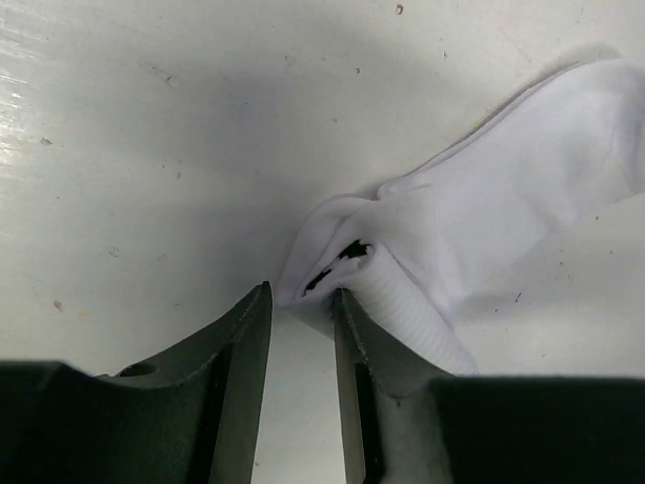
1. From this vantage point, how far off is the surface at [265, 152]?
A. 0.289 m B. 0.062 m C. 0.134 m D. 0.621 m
C. 0.134 m
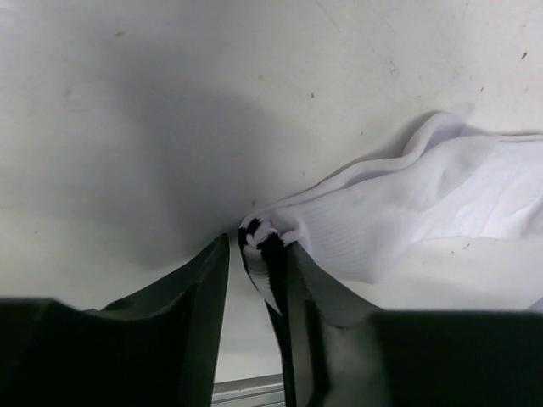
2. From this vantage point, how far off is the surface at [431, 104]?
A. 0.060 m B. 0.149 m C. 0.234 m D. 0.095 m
B. 0.149 m
